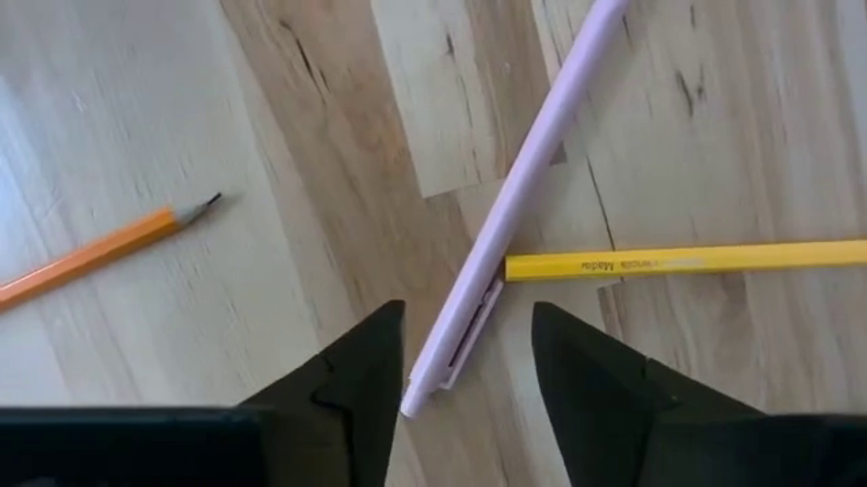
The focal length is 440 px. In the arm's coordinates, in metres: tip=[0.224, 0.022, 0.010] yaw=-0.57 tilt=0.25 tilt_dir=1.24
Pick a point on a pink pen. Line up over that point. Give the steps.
Pink pen: at (468, 306)
Where the gripper would land: (475, 301)
Offset right in the image ≈ -0.003 m
Offset up in the image ≈ -0.002 m
Image right, in the arm's axes = (cos(yaw), sin(yaw)) = (cos(-0.57), sin(-0.57)) = (0.842, -0.540)
Image up, in the arm's axes = (-sin(yaw), cos(yaw)) = (0.540, 0.842)
Move = offset right · image right + offset up · image up = -0.003 · (0.842, -0.540) + (-0.002) · (0.540, 0.842) = (-0.004, 0.000) m
Target = tip + move = (0.224, 0.022) + (-0.004, 0.000) = (0.220, 0.022) m
Distance to move = √((-0.004)² + 0.000²) = 0.004 m
Lined up before the move (within 0.02 m)? 0.004 < 0.02, so yes
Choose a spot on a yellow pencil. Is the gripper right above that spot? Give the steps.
Yellow pencil: at (810, 254)
Where the gripper would land: (475, 301)
Offset right in the image ≈ 0.098 m
Offset up in the image ≈ 0.014 m
Image right, in the arm's axes = (cos(yaw), sin(yaw)) = (cos(-0.57), sin(-0.57)) = (0.842, -0.540)
Image up, in the arm's axes = (-sin(yaw), cos(yaw)) = (0.540, 0.842)
Move = offset right · image right + offset up · image up = 0.098 · (0.842, -0.540) + 0.014 · (0.540, 0.842) = (0.090, -0.041) m
Target = tip + move = (0.224, 0.022) + (0.090, -0.041) = (0.314, -0.019) m
Distance to move = √(0.090² + (-0.041)²) = 0.099 m
Lined up (within 0.02 m)? 0.099 ≥ 0.02, so no
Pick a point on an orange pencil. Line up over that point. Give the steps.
Orange pencil: at (170, 221)
Where the gripper would land: (475, 301)
Offset right in the image ≈ -0.094 m
Offset up in the image ≈ 0.025 m
Image right, in the arm's axes = (cos(yaw), sin(yaw)) = (cos(-0.57), sin(-0.57)) = (0.842, -0.540)
Image up, in the arm's axes = (-sin(yaw), cos(yaw)) = (0.540, 0.842)
Move = offset right · image right + offset up · image up = -0.094 · (0.842, -0.540) + 0.025 · (0.540, 0.842) = (-0.066, 0.072) m
Target = tip + move = (0.224, 0.022) + (-0.066, 0.072) = (0.158, 0.094) m
Distance to move = √((-0.066)² + 0.072²) = 0.098 m
Lined up before the move (within 0.02 m)? 0.098 ≥ 0.02, so no
